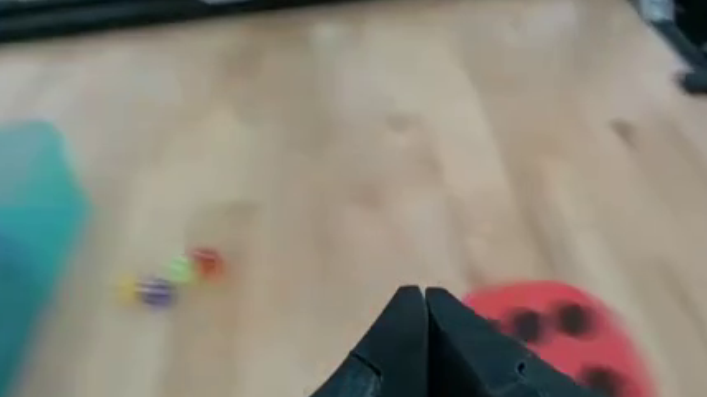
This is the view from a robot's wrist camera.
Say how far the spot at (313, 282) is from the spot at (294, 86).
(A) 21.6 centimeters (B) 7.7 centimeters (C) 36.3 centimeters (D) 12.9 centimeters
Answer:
A
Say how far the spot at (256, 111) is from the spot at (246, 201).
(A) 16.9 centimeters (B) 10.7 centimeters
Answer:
B
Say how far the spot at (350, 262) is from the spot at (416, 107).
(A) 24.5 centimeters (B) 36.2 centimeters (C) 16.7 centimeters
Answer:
C
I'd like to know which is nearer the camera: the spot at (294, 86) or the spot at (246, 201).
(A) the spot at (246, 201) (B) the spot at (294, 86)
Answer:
A
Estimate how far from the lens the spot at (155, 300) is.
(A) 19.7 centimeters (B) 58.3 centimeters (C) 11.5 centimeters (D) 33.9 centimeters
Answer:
D
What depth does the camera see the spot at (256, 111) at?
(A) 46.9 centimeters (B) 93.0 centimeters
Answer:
A
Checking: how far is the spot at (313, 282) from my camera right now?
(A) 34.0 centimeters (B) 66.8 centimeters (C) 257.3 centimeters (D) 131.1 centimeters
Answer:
A
